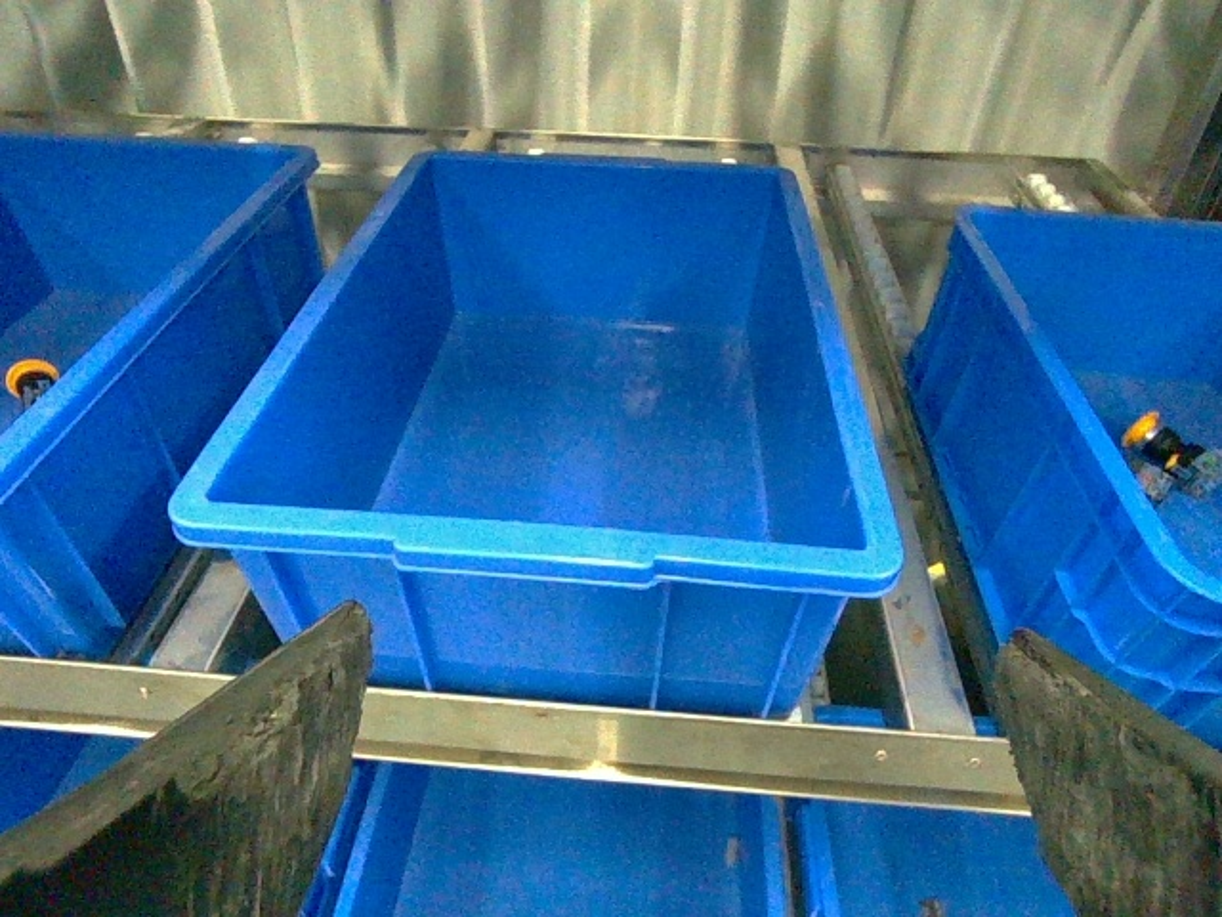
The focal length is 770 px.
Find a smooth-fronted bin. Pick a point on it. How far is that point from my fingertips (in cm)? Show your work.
Where the fingertips would meet: pixel (677, 630), depth: about 10.2 cm
Smooth-fronted bin: pixel (558, 428), depth: about 67.5 cm
Forward = object depth - fingertip depth = 67.5 - 10.2 = 57.3 cm
Right of the fingertips: about -5.5 cm
Down from the fingertips: about -5.7 cm
Straight-line distance = sqrt(forward^2 + right^2 + down^2) = sqrt(57.3^2 + (-5.5)^2 + (-5.7)^2) = 57.8 cm
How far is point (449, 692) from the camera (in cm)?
45.6
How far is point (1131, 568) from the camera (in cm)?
37.6
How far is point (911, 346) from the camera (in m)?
0.70
